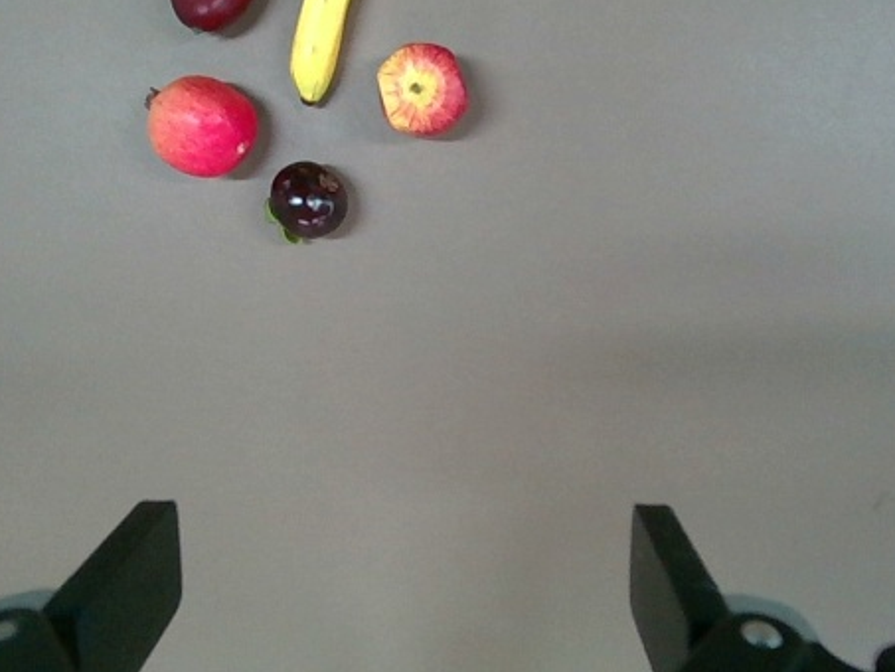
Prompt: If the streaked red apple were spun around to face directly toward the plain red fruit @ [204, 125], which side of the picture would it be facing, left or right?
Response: Left

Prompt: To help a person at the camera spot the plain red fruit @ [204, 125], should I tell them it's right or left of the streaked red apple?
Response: Left

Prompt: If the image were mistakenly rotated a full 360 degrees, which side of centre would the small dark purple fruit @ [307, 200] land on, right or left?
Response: Left

